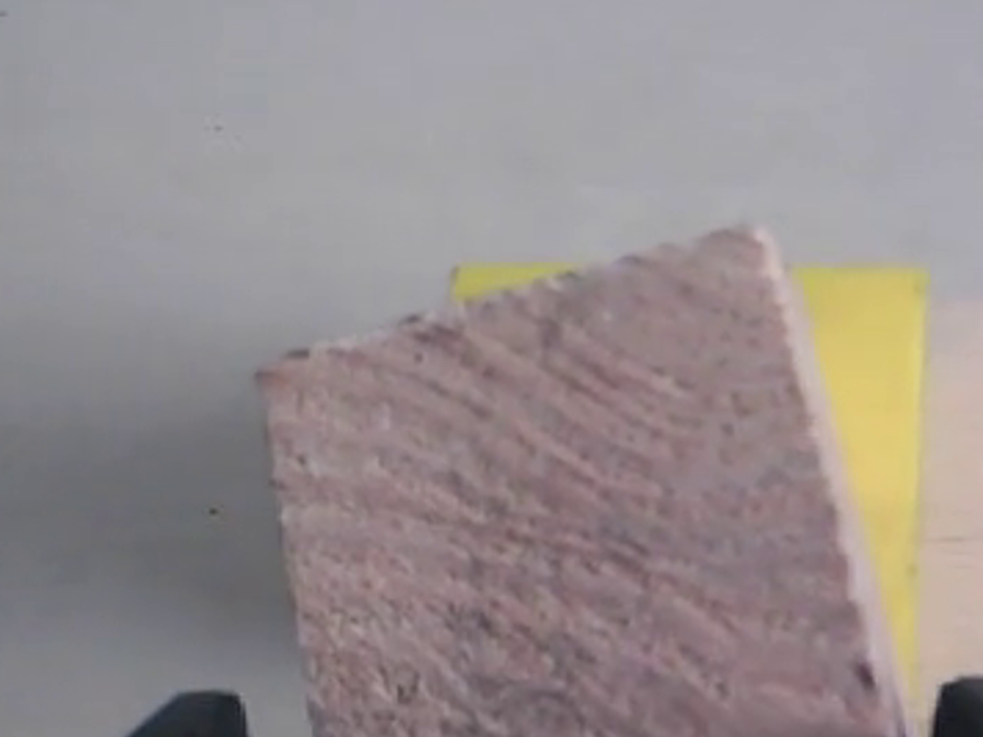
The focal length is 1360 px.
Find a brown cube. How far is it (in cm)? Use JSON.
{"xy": [581, 572], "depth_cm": 11.8}
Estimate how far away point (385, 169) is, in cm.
33.9
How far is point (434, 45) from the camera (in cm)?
34.1
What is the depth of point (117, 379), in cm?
35.0
